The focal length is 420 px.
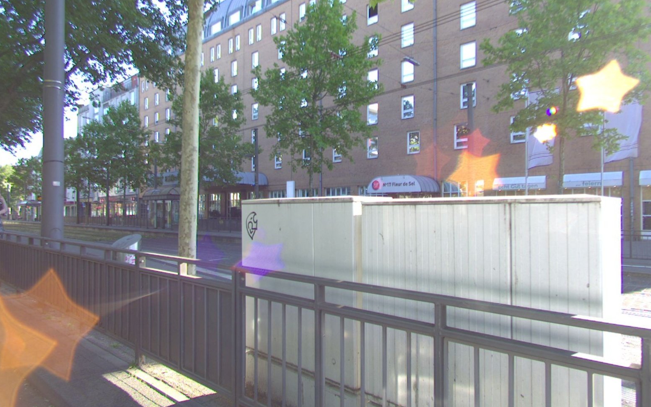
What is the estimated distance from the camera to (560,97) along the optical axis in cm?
1308

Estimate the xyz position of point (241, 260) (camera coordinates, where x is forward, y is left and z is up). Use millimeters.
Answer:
(14294, 2892, -1884)

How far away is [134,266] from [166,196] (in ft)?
84.5

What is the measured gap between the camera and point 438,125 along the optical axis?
31.1m

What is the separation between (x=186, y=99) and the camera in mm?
4178

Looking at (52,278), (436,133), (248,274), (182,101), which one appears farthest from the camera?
(436,133)

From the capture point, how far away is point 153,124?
61751mm

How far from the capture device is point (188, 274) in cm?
952

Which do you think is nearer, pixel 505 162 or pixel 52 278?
pixel 52 278

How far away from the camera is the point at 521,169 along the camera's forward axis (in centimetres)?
2715

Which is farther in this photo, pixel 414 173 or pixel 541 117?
pixel 414 173

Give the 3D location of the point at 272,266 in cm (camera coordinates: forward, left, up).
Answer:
(1271, 162, -184)

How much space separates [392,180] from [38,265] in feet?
86.5

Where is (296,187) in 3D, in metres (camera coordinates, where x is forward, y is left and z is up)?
(41.00, 2.85, 1.53)

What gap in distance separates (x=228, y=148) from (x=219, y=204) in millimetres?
22121

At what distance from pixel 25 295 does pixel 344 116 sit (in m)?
14.6

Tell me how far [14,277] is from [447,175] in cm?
2779

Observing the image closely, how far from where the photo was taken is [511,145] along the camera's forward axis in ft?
90.5

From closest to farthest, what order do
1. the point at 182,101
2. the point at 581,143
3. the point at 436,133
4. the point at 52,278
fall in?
the point at 182,101, the point at 52,278, the point at 581,143, the point at 436,133

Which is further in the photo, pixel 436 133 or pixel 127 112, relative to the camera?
pixel 127 112

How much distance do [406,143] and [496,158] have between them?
7124 mm

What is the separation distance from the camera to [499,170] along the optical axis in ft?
92.1

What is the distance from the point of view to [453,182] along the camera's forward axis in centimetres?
3043
